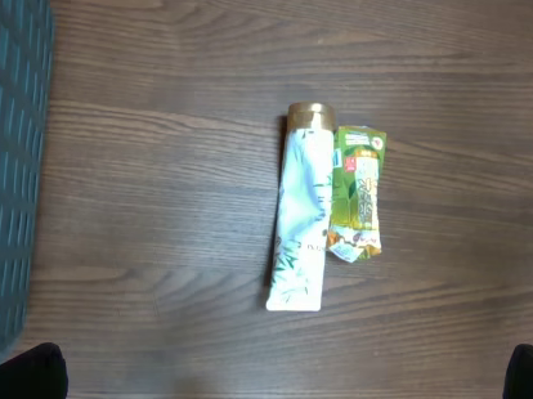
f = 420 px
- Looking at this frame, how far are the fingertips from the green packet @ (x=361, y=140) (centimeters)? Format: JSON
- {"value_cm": 36.6}
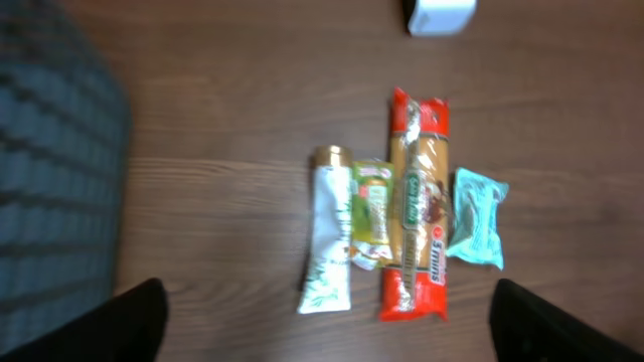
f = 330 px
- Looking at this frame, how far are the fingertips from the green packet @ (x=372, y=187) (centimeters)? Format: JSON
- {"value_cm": 32.9}
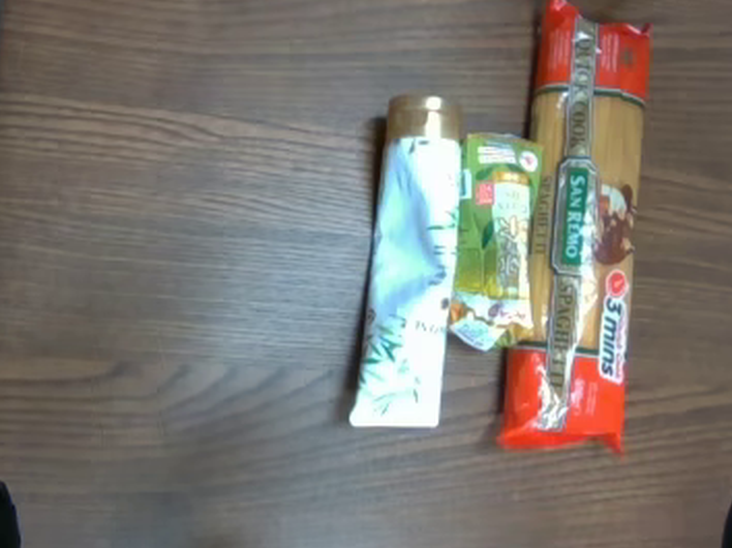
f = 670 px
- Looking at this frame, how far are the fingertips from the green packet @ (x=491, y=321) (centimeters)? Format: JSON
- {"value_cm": 34.3}
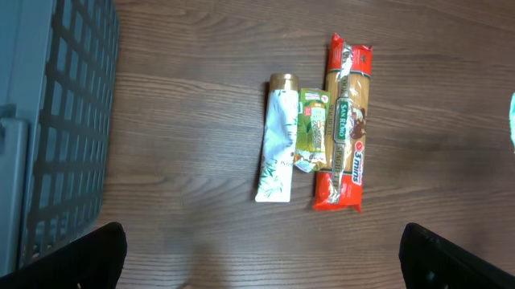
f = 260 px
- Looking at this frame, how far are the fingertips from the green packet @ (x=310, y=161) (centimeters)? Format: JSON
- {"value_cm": 34.3}
